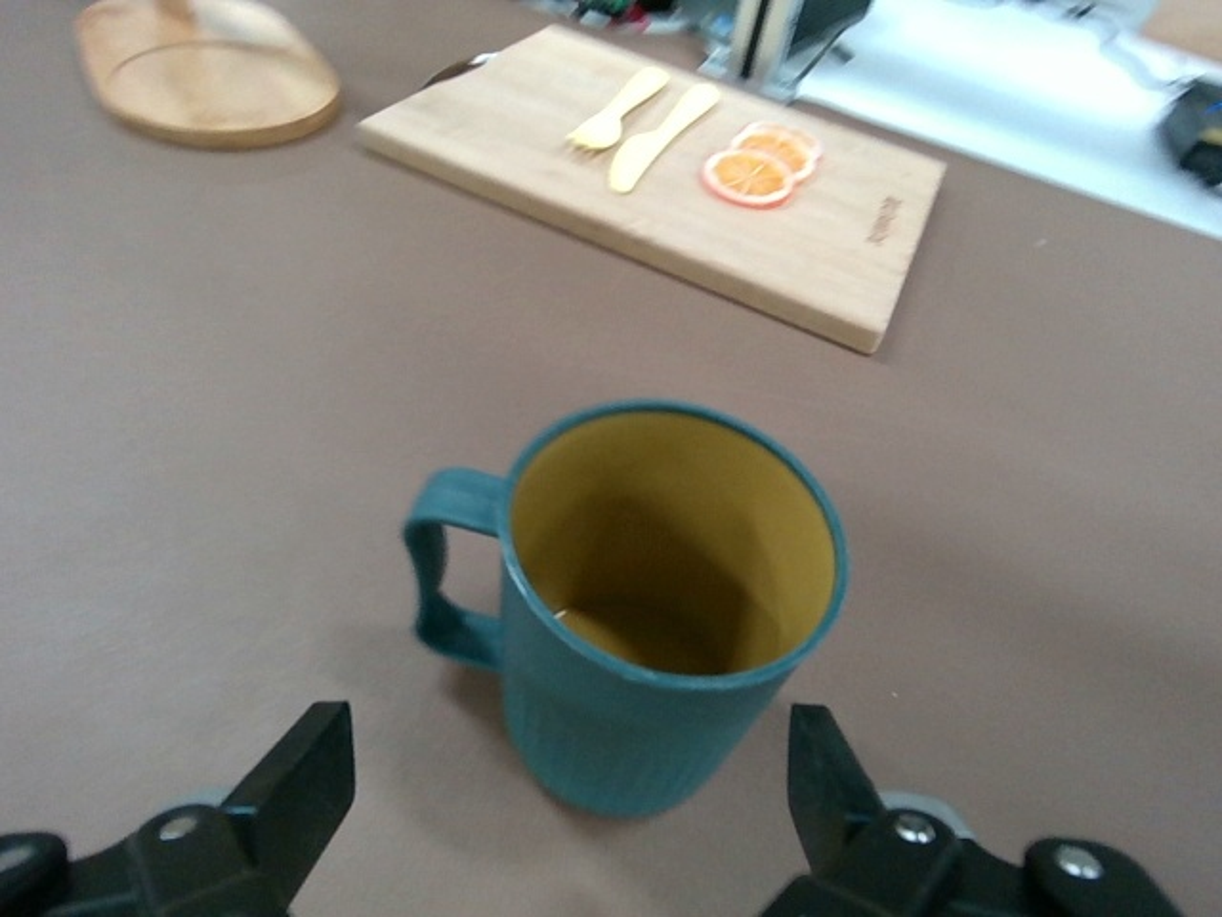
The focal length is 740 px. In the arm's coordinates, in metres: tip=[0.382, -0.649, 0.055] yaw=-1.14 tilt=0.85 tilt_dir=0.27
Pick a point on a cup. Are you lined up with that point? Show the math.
Cup: pixel (659, 612)
Spot straight below the gripper: (545, 837)
Gap right in the image: about 0.036 m
Gap up in the image: about 0.074 m
Image right, in the arm's axes = (cos(yaw), sin(yaw)) = (cos(-1.14), sin(-1.14)) = (0.418, -0.909)
Image up, in the arm's axes = (-sin(yaw), cos(yaw)) = (0.909, 0.418)
Move = gap right * image right + gap up * image up = 0.036 * (0.418, -0.909) + 0.074 * (0.909, 0.418) = (0.082, -0.002) m
Target = tip + move = (0.382, -0.649) + (0.082, -0.002) = (0.464, -0.651) m
Distance to move = sqrt(0.082^2 + (-0.002)^2) = 0.082 m
Lined up (within 0.02 m)? 0.082 >= 0.02, so no
